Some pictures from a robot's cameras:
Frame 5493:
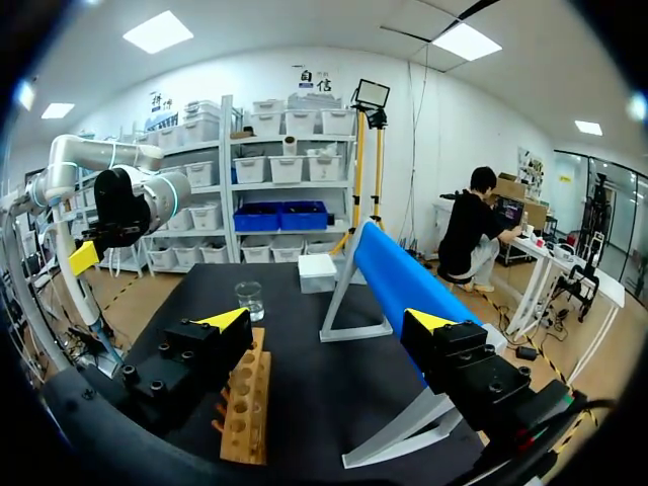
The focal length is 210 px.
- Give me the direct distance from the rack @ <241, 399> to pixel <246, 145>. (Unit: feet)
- Estimated: 7.5 feet.
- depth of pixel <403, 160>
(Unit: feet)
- Maybe 7.7 feet.
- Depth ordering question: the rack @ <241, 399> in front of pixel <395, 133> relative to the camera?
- Yes.
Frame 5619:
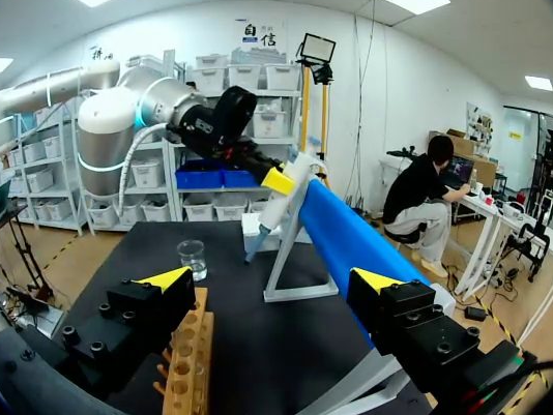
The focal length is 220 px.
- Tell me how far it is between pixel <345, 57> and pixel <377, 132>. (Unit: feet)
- Roughly 3.4 feet in a straight line.
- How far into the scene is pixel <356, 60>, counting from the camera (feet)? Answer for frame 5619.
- I'd estimate 6.7 feet.
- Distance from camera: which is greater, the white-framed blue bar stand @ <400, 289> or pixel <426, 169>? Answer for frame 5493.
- Pixel <426, 169>, by depth.
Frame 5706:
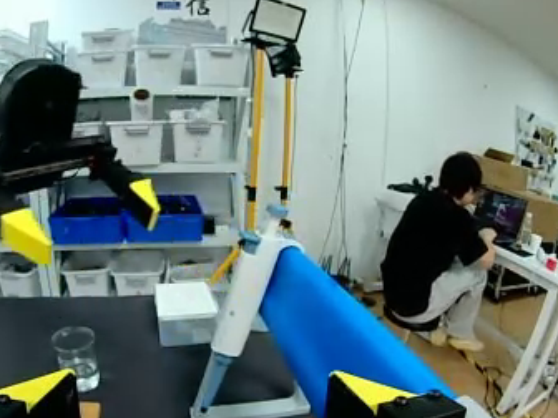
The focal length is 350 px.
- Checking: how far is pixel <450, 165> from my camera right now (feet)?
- About 4.9 feet from the camera.
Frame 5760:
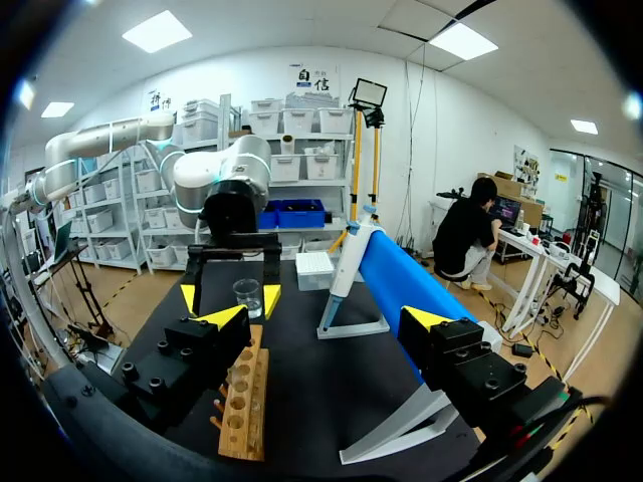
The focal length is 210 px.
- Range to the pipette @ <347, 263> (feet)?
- The camera is 1.0 feet from the pipette @ <347, 263>.
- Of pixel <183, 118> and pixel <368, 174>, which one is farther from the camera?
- Pixel <368, 174> is farther.
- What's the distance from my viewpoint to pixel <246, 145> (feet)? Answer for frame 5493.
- I'd estimate 6.6 feet.
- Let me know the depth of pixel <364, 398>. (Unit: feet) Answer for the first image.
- Its depth is about 0.9 feet.
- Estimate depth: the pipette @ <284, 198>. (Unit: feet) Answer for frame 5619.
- Close to 1.0 feet.
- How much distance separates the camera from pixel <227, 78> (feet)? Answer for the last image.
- 5.9 feet, roughly.
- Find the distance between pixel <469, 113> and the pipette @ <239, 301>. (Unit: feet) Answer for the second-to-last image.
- They're about 11.6 feet apart.
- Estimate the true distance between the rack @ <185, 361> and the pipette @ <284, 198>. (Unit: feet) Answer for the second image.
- It's about 0.9 feet.
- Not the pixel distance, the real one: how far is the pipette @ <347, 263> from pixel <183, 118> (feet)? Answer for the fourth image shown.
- Estimated: 7.1 feet.
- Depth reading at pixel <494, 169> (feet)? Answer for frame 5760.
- Roughly 8.3 feet from the viewpoint.
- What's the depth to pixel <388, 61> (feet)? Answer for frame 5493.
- Its depth is about 6.2 feet.
